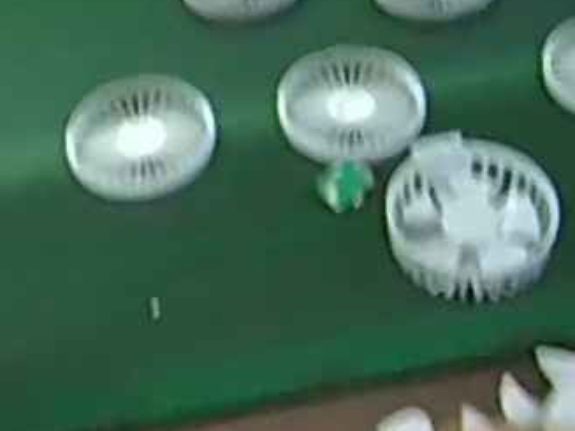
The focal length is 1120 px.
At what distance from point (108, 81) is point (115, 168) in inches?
2.86

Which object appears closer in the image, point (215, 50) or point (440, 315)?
point (440, 315)

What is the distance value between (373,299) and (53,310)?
0.172 m

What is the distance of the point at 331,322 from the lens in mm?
592

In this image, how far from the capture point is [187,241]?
641 mm

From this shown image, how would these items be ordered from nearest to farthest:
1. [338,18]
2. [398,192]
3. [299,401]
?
1. [299,401]
2. [398,192]
3. [338,18]

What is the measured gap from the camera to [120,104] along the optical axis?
0.704 metres

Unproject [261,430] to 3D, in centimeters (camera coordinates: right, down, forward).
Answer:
(-1.3, 10.4, 54.5)

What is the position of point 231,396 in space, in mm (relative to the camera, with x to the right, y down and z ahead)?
(-28, 91, 563)

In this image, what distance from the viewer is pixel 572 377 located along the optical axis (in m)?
0.541

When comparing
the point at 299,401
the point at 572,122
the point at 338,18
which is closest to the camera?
the point at 299,401

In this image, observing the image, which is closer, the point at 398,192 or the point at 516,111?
the point at 398,192

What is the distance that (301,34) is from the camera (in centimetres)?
76.7

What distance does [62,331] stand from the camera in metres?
0.596

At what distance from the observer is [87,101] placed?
710mm

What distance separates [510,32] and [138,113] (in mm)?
253

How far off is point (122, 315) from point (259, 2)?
278mm

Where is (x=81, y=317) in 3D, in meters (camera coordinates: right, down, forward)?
(-0.110, 0.055, 0.603)

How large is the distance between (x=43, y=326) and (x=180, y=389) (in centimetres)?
8.6

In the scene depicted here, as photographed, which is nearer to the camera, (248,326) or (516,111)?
(248,326)

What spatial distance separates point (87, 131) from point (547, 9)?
1.045ft

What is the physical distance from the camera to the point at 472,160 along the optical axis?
630 millimetres

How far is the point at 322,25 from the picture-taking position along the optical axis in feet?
2.535
